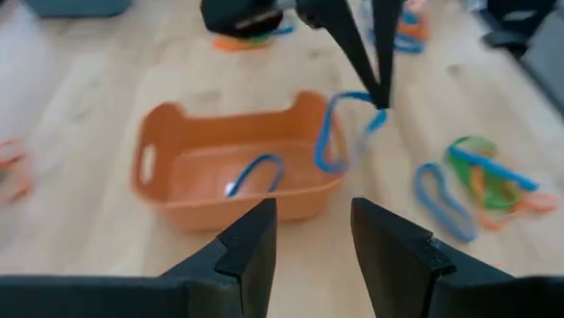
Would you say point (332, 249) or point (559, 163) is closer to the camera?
point (332, 249)

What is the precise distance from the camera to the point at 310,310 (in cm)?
21.6

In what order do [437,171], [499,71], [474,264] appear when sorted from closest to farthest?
[474,264], [437,171], [499,71]

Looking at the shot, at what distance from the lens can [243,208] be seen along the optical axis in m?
0.216

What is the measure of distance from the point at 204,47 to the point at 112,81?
0.120m

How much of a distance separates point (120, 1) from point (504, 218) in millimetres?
542

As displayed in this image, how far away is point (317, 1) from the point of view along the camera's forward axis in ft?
0.578

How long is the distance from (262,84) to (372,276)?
1.011ft

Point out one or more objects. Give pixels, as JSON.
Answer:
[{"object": "blue rubber band", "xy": [342, 136]}]

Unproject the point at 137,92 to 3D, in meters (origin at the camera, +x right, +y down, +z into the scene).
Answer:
(-0.165, -0.076, 0.357)

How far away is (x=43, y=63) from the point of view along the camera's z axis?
0.391m

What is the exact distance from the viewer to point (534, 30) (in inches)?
24.11

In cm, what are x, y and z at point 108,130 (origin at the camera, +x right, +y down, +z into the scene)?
(-17.8, -2.9, 32.1)

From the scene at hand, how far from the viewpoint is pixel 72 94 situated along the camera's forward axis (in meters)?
0.355

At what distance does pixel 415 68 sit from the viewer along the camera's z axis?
38.6 centimetres

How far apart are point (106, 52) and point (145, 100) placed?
0.119 meters

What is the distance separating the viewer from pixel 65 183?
28.1 centimetres

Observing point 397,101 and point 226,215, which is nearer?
point 226,215
